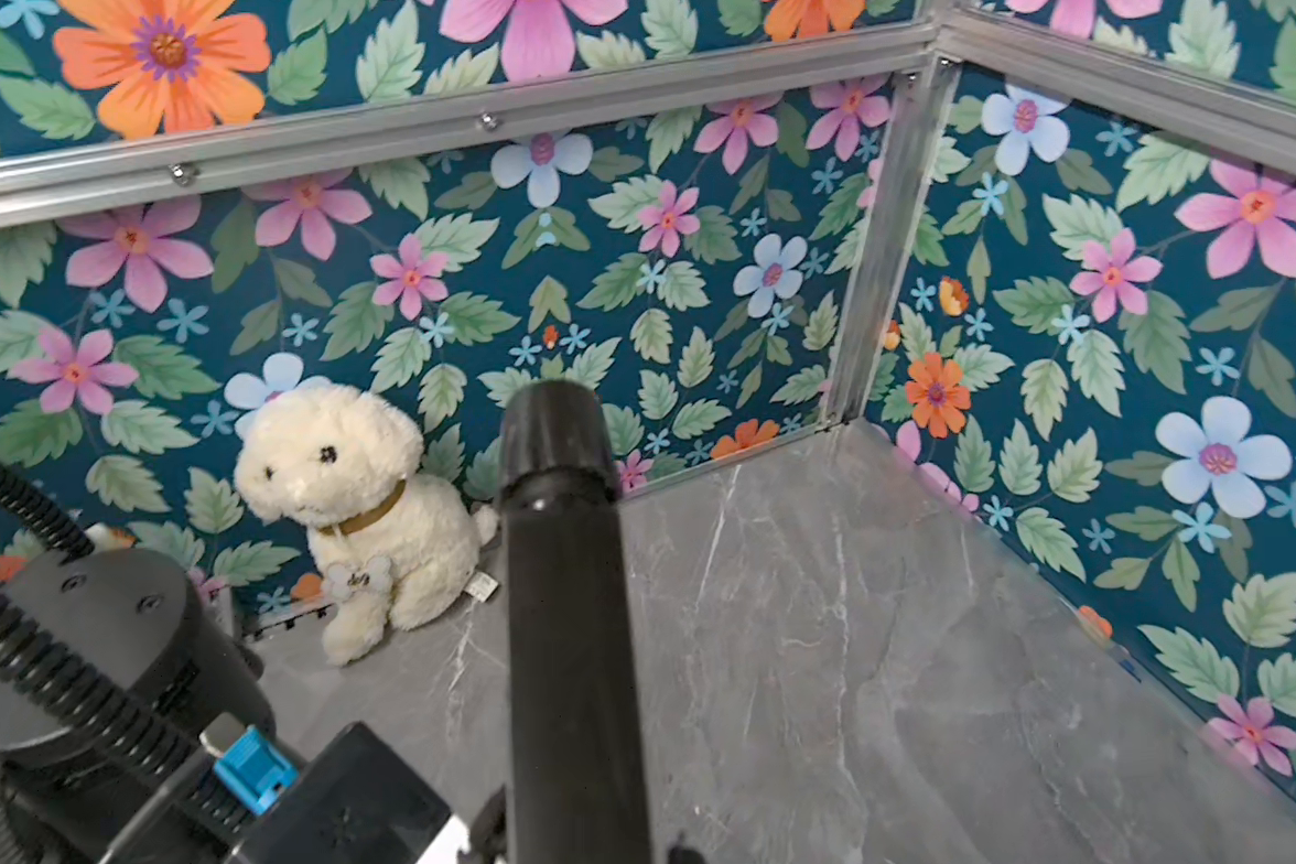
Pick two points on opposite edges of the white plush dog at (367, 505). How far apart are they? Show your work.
Physical span ≈ 22.4 cm
Edges: (304, 387), (429, 620)
Span in the image = √((429 − 304)² + (620 − 387)²) = 264 px
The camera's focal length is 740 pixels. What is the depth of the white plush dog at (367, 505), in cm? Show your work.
Depth = focal length × physical span ÷ span in the image = 740 × 22.4 ÷ 264 = 62.8 cm
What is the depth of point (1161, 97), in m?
0.522
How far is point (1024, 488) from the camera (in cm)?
71.8
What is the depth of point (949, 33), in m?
0.647
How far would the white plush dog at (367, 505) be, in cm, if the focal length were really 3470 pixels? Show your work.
Depth = focal length × physical span ÷ span in the image = 3470 × 22.4 ÷ 264 = 294.4 cm
